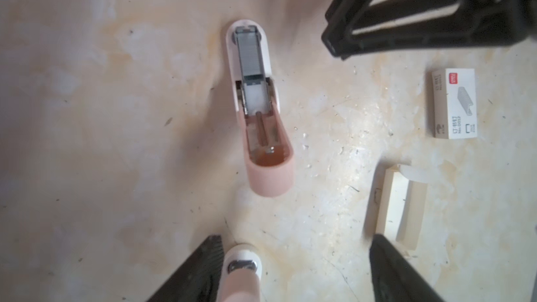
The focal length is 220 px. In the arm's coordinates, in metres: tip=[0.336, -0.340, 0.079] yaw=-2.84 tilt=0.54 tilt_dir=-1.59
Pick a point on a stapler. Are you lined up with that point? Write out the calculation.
Stapler: pixel (255, 106)
Spot straight below the gripper: (276, 201)
Offset right in the image ≈ -0.016 m
Offset up in the image ≈ 0.064 m
Image right, in the arm's axes = (cos(yaw), sin(yaw)) = (cos(-2.84), sin(-2.84)) = (-0.955, -0.297)
Image up, in the arm's axes = (-sin(yaw), cos(yaw)) = (0.297, -0.955)
Move = offset right × image right + offset up × image up = -0.016 × (-0.955, -0.297) + 0.064 × (0.297, -0.955) = (0.034, -0.056) m
Target = tip + move = (0.336, -0.340) + (0.034, -0.056) = (0.370, -0.396) m
Distance to move = √(0.034² + (-0.056)²) = 0.066 m
Lined up (within 0.02 m)? 0.066 ≥ 0.02, so no
